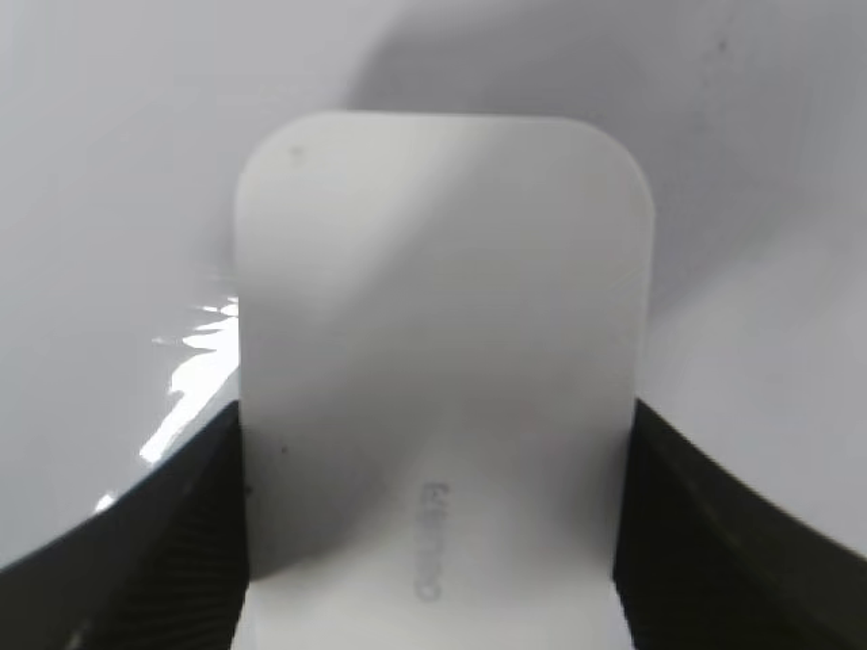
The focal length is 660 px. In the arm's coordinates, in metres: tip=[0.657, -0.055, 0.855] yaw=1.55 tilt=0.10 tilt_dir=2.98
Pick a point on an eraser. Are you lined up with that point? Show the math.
Eraser: pixel (440, 339)
Going straight down, the gripper lands at: (430, 439)
Offset right in the picture ≈ 0.000 m
Offset up in the picture ≈ 0.025 m
Picture right, in the arm's axes = (cos(yaw), sin(yaw)) = (cos(1.55), sin(1.55)) = (0.021, 1.000)
Picture up, in the arm's axes = (-sin(yaw), cos(yaw)) = (-1.000, 0.021)
Move = offset right * picture right + offset up * picture up = 0.000 * (0.021, 1.000) + 0.025 * (-1.000, 0.021) = (-0.025, 0.001) m
New position = tip + move = (0.657, -0.055) + (-0.025, 0.001) = (0.632, -0.054) m
Distance to move = sqrt((-0.025)^2 + 0.001^2) = 0.025 m
Lined up (within 0.02 m)? 0.025 >= 0.02, so no
